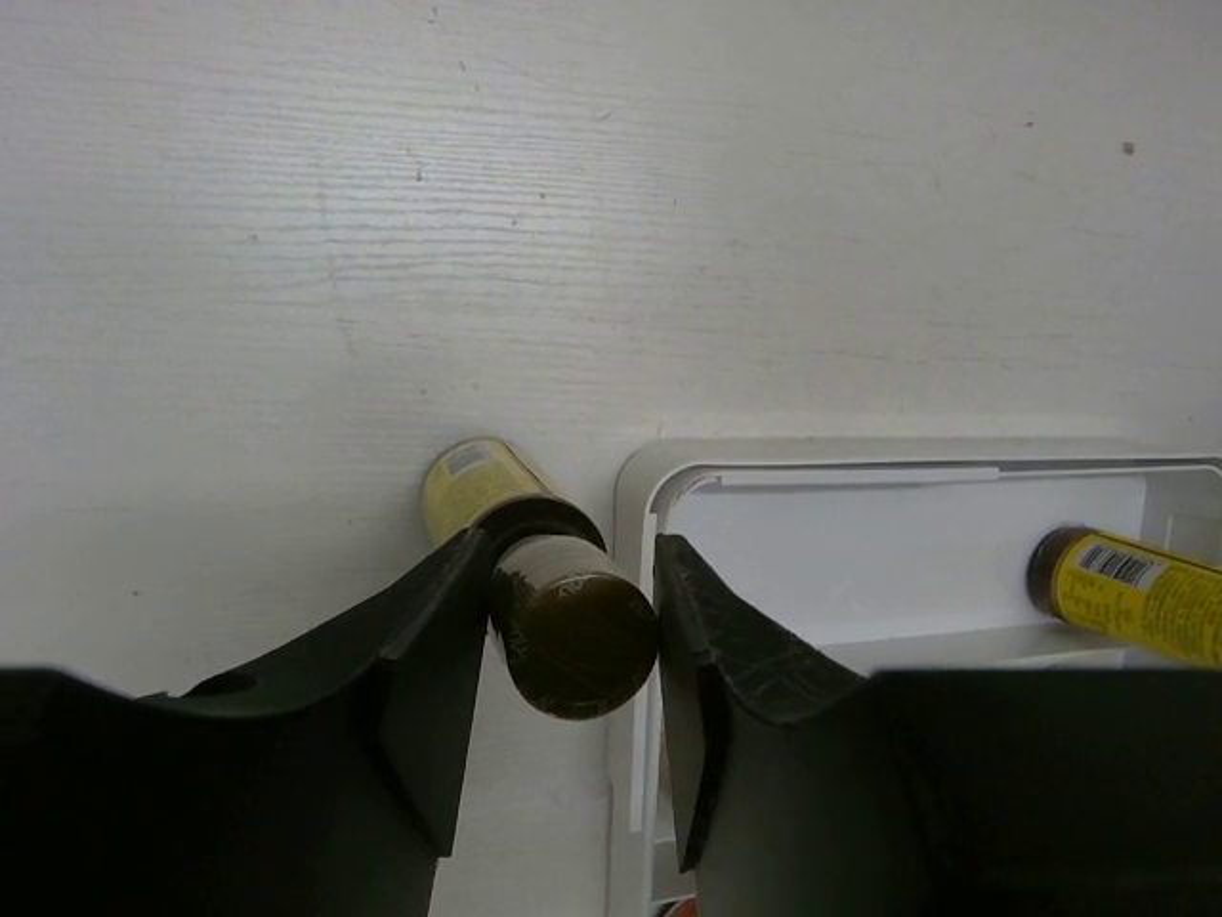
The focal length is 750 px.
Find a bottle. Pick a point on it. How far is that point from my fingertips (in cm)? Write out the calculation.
Where the fingertips would meet: pixel (569, 550), depth ≈ 14.9 cm
Bottle: pixel (1148, 597), depth ≈ 28.9 cm
Ahead = object depth − fingertip depth = 28.9 − 14.9 = 14.0 cm
Right of the fingertips ≈ 22.0 cm
Down from the fingertips ≈ 3.4 cm
Total distance = √(ahead² + right² + down²) = √(14.0² + 22.0² + 3.4²) = 26.3 cm
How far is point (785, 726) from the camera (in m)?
0.04
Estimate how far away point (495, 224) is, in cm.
26.4
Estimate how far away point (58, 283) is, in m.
0.23
